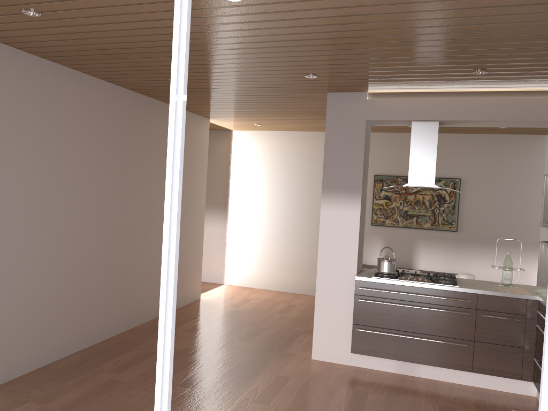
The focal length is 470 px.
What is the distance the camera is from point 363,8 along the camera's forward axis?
2.58m

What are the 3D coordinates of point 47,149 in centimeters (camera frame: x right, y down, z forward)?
(-198, -49, 415)

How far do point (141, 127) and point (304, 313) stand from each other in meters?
3.32

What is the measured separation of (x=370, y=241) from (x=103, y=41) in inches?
206

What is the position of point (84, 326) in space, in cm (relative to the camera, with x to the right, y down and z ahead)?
(-189, 121, 475)

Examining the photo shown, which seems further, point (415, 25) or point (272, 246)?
point (272, 246)

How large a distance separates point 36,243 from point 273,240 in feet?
14.6

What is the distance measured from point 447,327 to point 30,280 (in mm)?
3711

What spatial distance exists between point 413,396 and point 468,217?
12.4ft

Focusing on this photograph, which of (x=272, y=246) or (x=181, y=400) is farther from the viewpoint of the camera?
(x=272, y=246)

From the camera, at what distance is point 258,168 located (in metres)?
8.12

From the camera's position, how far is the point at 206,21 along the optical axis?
2905 millimetres

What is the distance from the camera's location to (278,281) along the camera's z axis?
803 cm

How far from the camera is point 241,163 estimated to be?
8221mm

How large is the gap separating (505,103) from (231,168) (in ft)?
16.2

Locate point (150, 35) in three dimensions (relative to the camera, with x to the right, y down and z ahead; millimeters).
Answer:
(-848, -1164, 3250)

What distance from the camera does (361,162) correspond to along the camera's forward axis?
4.65 m

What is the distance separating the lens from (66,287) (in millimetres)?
4472

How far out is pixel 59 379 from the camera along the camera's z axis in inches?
157

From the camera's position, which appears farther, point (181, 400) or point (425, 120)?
point (425, 120)

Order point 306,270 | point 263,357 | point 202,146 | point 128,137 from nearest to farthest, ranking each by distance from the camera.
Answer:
point 263,357 → point 128,137 → point 202,146 → point 306,270

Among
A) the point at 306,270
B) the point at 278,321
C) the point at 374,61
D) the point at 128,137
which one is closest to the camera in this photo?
the point at 374,61

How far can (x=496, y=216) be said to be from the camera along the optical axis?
6954 millimetres
